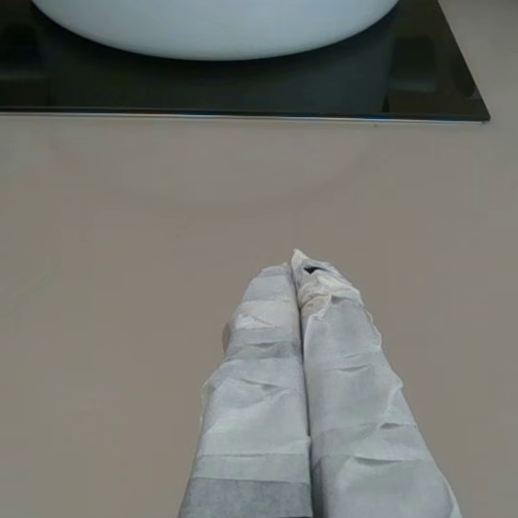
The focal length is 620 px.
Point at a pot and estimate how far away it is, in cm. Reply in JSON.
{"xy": [187, 12], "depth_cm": 40.7}
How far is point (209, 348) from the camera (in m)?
0.290
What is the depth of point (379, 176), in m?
0.368
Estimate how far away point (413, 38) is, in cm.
46.4
